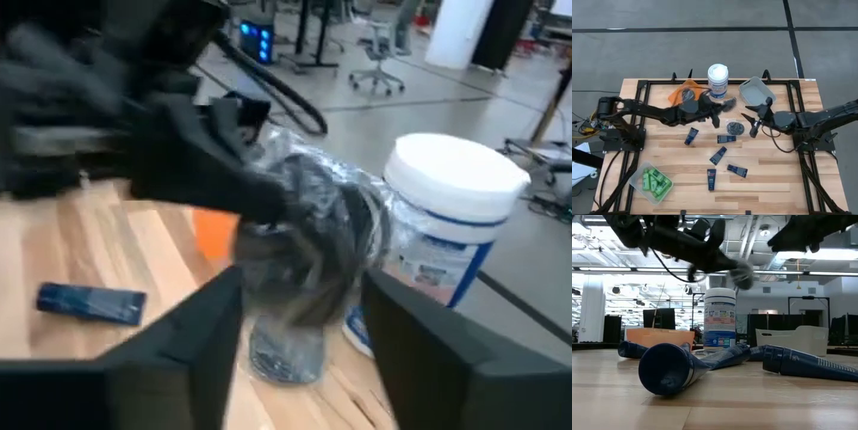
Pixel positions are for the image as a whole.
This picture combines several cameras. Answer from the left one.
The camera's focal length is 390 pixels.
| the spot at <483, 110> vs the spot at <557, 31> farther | The spot at <483, 110>. |
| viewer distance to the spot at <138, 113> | 0.6 ft. |
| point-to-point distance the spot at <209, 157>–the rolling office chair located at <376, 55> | 16.2 ft. |
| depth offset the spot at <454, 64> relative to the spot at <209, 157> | 19.7 ft. |
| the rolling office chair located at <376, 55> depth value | 15.2 ft. |
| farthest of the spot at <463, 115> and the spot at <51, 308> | The spot at <463, 115>. |
